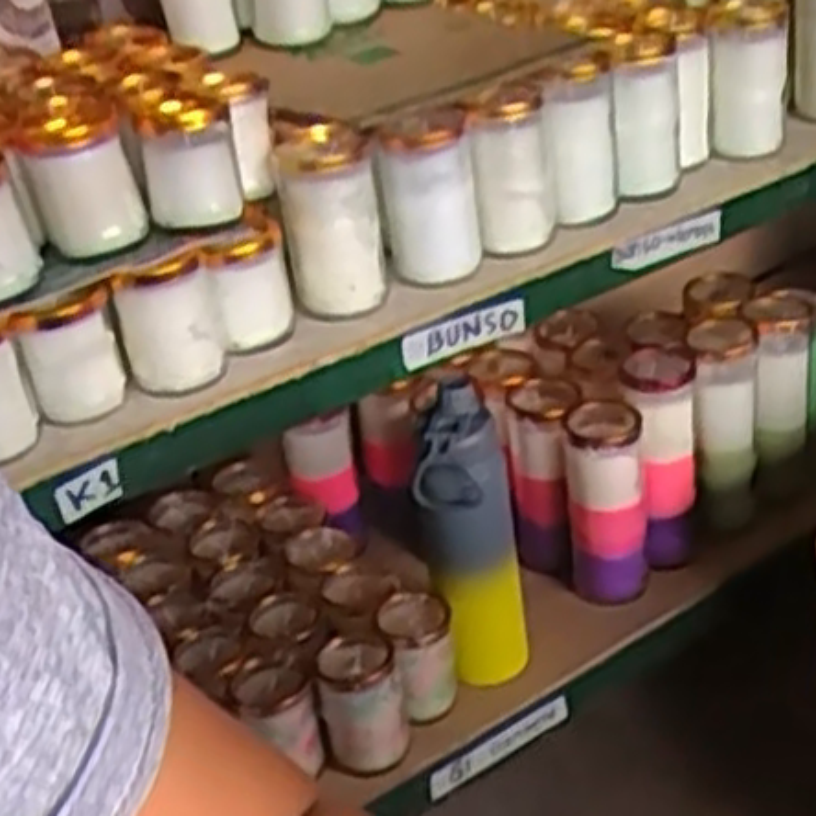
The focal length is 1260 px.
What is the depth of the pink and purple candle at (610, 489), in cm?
120.6
